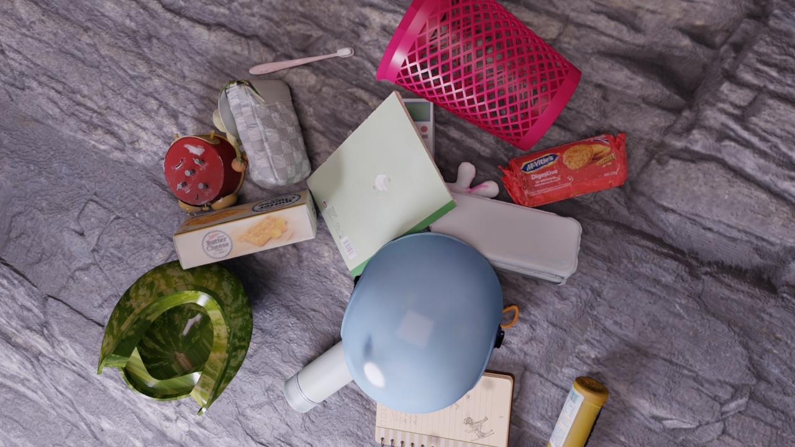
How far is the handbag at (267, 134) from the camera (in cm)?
89.5
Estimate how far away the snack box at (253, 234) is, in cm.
89.5
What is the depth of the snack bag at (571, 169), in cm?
80.7
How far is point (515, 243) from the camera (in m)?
0.780
